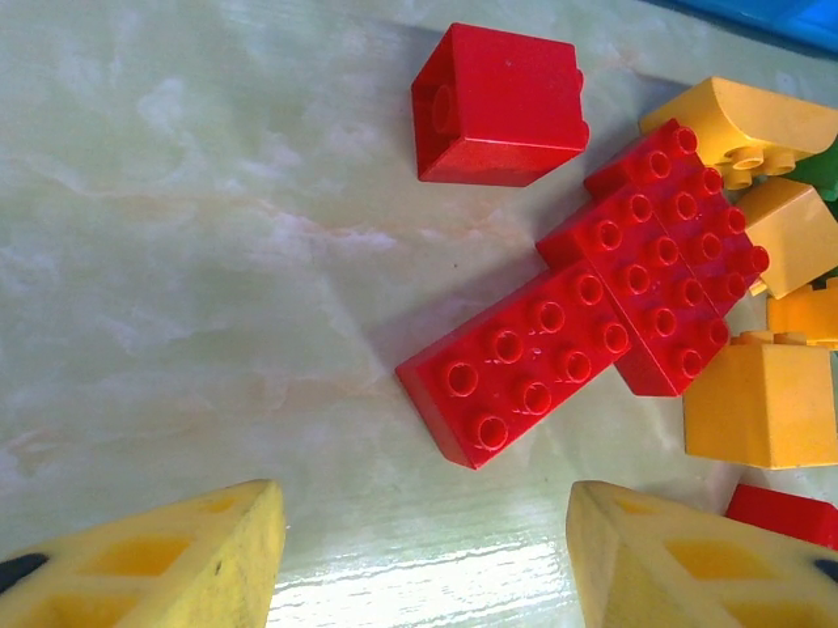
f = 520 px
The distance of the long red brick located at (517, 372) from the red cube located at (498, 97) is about 73 mm.
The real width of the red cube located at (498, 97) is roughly 50 mm.
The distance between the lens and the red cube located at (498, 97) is 134 mm.
